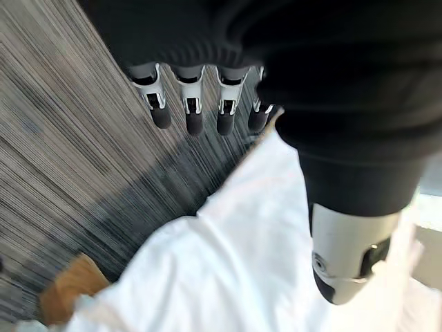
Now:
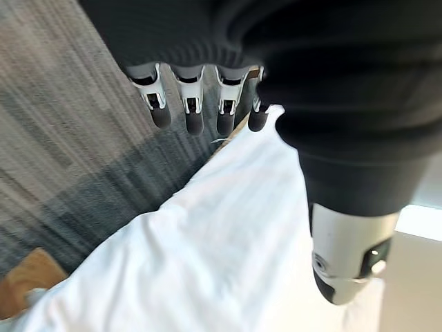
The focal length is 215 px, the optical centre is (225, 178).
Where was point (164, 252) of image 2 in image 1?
[204, 259]
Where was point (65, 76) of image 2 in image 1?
[101, 85]
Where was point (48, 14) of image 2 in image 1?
[83, 25]
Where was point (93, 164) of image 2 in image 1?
[129, 169]
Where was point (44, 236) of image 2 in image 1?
[87, 242]
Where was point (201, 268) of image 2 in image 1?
[245, 278]
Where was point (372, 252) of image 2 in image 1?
on the gripper
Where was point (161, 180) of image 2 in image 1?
[193, 183]
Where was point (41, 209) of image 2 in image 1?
[83, 214]
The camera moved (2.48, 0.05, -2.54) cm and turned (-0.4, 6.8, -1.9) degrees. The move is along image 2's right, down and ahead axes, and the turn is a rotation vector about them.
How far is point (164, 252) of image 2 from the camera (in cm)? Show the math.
Match in image 1: (204, 259)
Lens distortion: small
Corrected for the turn = (204, 259) rotated by (0.4, -6.8, 1.9) degrees = (175, 258)
Disparity in x = 175 − 164 = 11 px
Pixels from centre = 175 − 225 = -50 px
Depth = (focal length × move right − pixels from centre × move ahead) ÷ disparity = (215 × 2.48 − (-50) × (-2.54)) ÷ 11 = (533.2 − 127) ÷ 11 = 406.2 ÷ 11 = 36.9 cm
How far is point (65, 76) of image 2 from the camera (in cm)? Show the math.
Match in image 1: (101, 85)
Lens distortion: small
Corrected for the turn = (101, 85) rotated by (0.4, -6.8, 1.9) degrees = (67, 71)
Disparity in y = 71 − 76 = -5 px, too small to triangulate
Depth by eye ≈ 50.4 cm
